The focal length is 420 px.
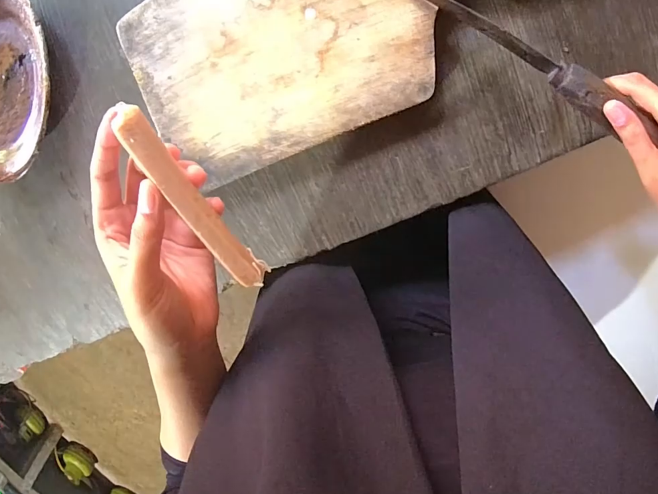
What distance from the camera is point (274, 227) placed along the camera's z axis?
34.6cm

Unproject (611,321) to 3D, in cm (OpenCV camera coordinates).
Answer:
(37.4, 11.2, 45.8)

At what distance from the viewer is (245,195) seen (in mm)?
336

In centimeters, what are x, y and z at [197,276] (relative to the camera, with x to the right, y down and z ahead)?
(-8.0, 1.9, 24.3)

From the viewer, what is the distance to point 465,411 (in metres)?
0.180

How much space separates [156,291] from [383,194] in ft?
0.625

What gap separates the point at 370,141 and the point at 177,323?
188 millimetres

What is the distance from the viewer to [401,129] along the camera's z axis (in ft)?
0.966

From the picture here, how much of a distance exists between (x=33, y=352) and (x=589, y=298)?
805 mm

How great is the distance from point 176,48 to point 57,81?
145 mm

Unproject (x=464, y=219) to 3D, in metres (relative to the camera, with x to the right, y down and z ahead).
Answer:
(0.104, -0.021, 0.307)

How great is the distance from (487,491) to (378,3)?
0.287 meters

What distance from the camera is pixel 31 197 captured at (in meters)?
0.361

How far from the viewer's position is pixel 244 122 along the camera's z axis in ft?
0.961

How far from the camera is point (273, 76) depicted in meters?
0.275

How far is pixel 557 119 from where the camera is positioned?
0.901 feet

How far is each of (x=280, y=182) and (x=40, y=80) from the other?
248mm

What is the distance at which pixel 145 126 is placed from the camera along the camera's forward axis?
0.167 m
